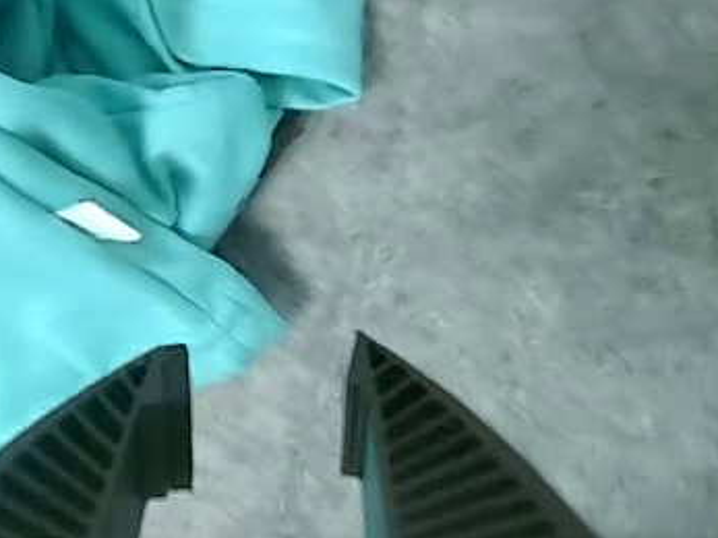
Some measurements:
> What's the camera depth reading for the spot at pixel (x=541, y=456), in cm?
The scene depth at the spot at pixel (x=541, y=456) is 25.1 centimeters.
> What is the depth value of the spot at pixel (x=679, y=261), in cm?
The distance between the camera and the spot at pixel (x=679, y=261) comes out to 24.5 centimeters.
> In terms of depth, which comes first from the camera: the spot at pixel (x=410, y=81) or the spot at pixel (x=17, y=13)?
Comparing the spot at pixel (x=410, y=81) and the spot at pixel (x=17, y=13), the smaller distance from the camera belongs to the spot at pixel (x=17, y=13).
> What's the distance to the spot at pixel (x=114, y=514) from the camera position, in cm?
The camera is separated from the spot at pixel (x=114, y=514) by 10.1 centimeters.
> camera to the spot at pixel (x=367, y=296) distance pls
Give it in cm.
Seen from the camera, the spot at pixel (x=367, y=296) lies at a depth of 25.0 centimeters.
